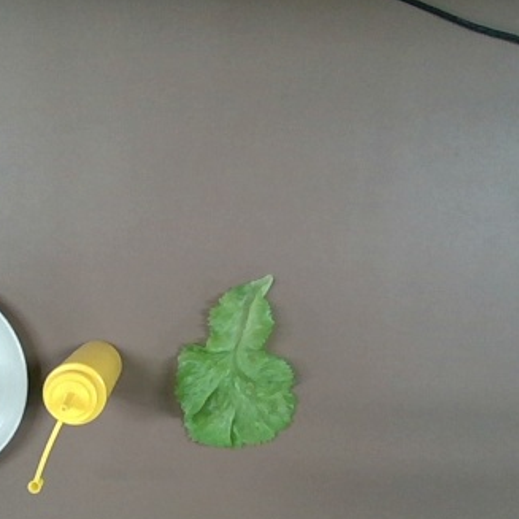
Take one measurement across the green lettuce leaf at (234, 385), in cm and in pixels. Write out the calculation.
Physical span ≈ 14.1 cm
Opposite edges: (217, 305), (248, 445)
Apparent span = √((248 - 217)² + (445 - 305)²) = 143 px
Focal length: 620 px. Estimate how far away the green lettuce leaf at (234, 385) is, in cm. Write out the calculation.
Distance = focal length × physical span / apparent span = 620 × 14.1 / 143 = 61.1 cm
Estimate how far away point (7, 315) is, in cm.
59.4
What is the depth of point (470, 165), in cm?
57.0
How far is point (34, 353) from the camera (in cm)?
60.0
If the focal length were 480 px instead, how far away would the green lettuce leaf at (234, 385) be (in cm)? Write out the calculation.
Distance = focal length × physical span / apparent span = 480 × 14.1 / 143 = 47.3 cm
